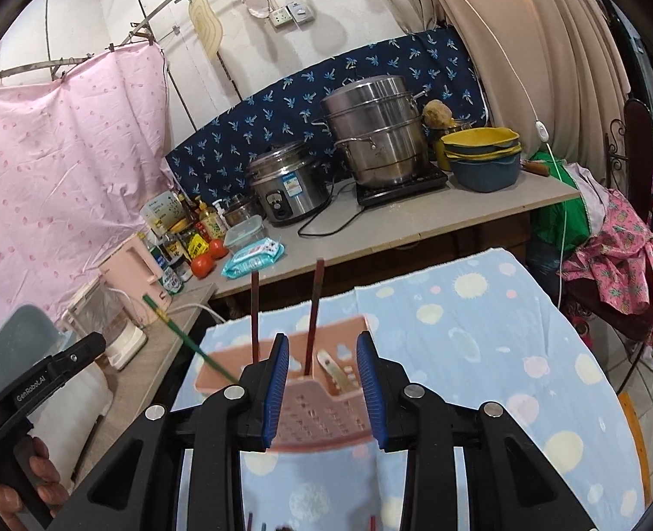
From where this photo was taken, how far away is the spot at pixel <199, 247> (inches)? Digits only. 39.2
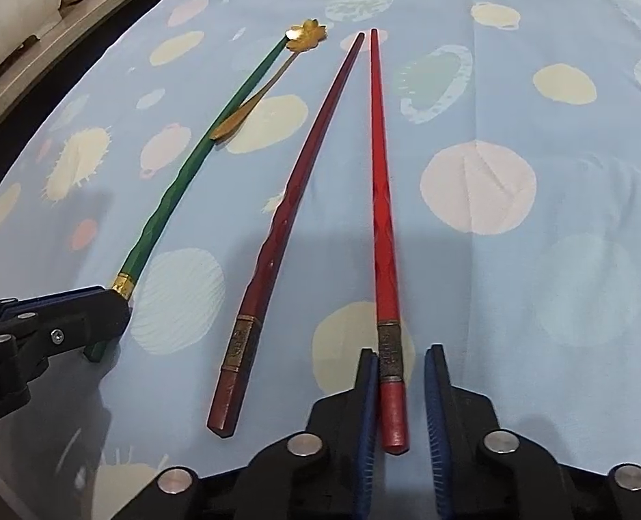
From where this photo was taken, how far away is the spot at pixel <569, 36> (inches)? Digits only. 7.8
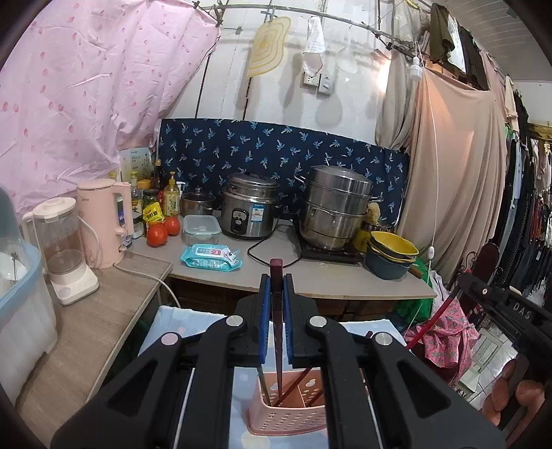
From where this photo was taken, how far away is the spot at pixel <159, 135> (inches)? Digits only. 39.1
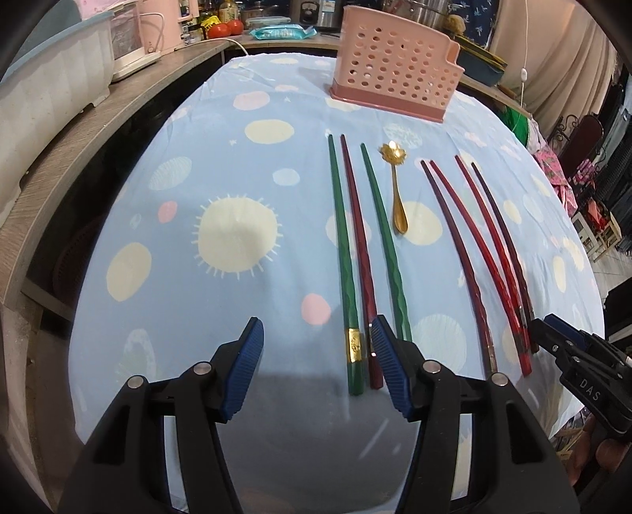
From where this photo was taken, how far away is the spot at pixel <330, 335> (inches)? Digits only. 5.5
